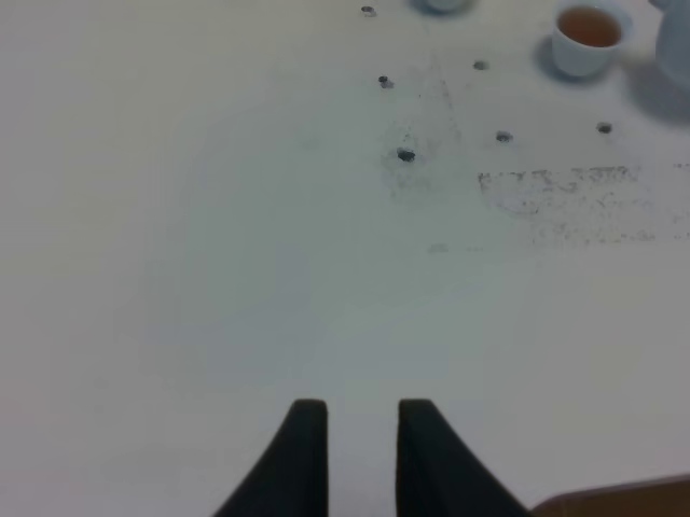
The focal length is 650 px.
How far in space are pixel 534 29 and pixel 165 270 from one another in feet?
1.07

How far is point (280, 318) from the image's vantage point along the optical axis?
0.36 m

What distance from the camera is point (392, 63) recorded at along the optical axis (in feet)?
1.54

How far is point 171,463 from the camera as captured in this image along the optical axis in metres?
0.32

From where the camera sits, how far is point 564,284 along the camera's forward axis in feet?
1.25

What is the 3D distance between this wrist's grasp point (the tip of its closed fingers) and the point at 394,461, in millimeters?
211

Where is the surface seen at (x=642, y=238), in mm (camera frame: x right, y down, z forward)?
(178, -15, 402)

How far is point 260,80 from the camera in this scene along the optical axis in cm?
45.4

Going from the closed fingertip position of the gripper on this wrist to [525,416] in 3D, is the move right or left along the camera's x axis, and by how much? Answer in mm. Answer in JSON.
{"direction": "right", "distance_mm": 87}

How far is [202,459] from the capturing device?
0.32 metres

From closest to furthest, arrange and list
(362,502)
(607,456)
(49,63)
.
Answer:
(362,502)
(607,456)
(49,63)

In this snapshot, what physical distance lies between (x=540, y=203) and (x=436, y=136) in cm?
8.2

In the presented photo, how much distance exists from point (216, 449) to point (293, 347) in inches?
2.57

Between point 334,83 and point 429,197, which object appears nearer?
point 429,197

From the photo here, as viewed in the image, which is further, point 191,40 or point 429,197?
point 191,40

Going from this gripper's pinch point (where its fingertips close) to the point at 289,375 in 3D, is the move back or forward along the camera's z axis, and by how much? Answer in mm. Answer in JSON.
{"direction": "forward", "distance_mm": 219}

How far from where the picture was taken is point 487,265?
0.39 metres

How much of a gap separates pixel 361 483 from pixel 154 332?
0.440 ft

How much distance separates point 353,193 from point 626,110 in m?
0.21

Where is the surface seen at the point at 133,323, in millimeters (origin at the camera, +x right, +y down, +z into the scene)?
(-117, 33, 353)

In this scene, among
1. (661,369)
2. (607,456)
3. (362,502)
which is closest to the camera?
(362,502)

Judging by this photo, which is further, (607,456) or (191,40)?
(191,40)

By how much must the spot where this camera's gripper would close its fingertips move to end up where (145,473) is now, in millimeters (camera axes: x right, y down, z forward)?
(-101, 70, 189)

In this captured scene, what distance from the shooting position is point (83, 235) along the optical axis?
37.9 centimetres

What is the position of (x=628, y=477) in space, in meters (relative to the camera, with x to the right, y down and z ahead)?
(0.138, 0.107, 0.328)

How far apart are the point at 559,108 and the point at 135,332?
31.4 cm

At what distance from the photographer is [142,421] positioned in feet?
1.07
